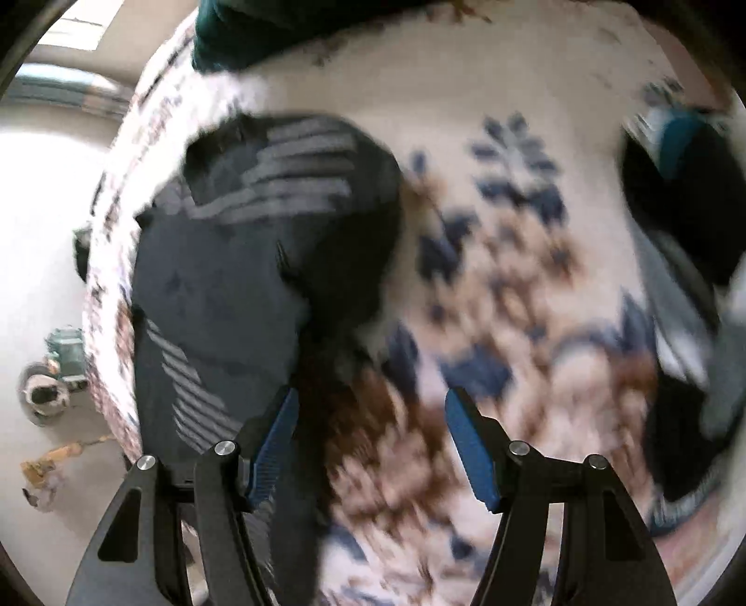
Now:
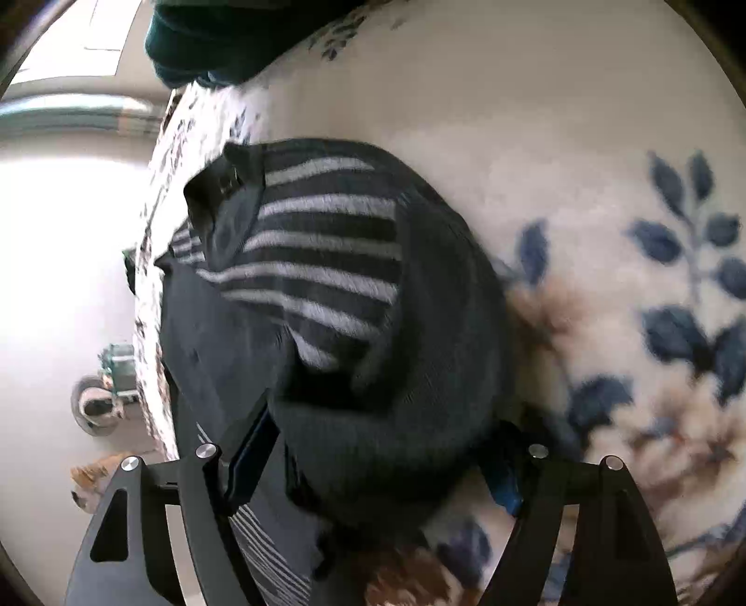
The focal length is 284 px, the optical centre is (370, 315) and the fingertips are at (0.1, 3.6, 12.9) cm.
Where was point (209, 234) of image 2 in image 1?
[202, 183]
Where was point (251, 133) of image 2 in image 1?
[250, 109]
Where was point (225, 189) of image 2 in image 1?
[223, 146]
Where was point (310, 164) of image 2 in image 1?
[302, 127]
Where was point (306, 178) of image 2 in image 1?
[299, 134]
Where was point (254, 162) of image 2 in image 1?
[259, 124]
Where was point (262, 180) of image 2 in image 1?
[265, 137]
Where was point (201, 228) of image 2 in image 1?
[193, 179]
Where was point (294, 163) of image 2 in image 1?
[291, 126]
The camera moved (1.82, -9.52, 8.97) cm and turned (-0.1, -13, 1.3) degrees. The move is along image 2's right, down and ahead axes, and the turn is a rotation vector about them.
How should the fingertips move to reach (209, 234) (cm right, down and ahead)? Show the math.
In image 1: (202, 183)
Lens distortion: too large to triangulate
Depth ≈ 25.0 cm
Right of the camera ≈ -16.6 cm
Down from the camera ≈ -8.4 cm
Offset = (right, down, depth) − fingertips = (-16.6, -8.4, 25.0) − (0.1, 3.6, 12.9) = (-16.7, -12.0, 12.1) cm
Between the fingers? no
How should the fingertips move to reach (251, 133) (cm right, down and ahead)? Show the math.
In image 1: (250, 109)
Lens distortion: too large to triangulate
Depth ≈ 22.6 cm
Right of the camera ≈ -12.0 cm
Down from the camera ≈ -18.5 cm
Offset = (right, down, depth) − fingertips = (-12.0, -18.5, 22.6) − (0.1, 3.6, 12.9) = (-12.1, -22.1, 9.7) cm
Between the fingers? no
